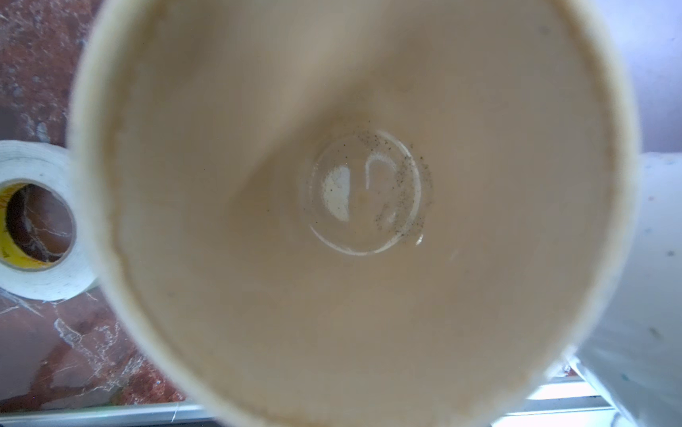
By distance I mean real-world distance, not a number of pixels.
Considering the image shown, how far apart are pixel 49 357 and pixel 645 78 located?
343 mm

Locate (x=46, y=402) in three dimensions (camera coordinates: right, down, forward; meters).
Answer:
(-0.170, 0.102, 0.164)

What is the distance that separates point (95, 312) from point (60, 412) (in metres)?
0.065

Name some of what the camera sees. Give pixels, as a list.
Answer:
- white tape roll (24,218)

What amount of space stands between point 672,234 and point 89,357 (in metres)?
0.255

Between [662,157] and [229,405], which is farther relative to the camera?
[662,157]

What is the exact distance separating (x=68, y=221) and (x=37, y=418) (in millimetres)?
113

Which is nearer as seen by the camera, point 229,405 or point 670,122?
point 229,405

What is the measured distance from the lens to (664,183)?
0.073 m

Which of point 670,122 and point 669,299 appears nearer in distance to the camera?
point 669,299

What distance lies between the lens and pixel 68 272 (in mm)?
138

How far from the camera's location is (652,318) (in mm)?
62

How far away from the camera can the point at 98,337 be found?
0.156 meters

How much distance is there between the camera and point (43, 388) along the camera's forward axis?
0.163 metres

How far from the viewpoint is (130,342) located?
157 mm

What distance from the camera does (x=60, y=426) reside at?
0.541 feet

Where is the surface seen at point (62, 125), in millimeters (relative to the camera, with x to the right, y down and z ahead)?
(-135, -40, 137)

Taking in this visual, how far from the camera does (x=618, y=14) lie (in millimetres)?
118
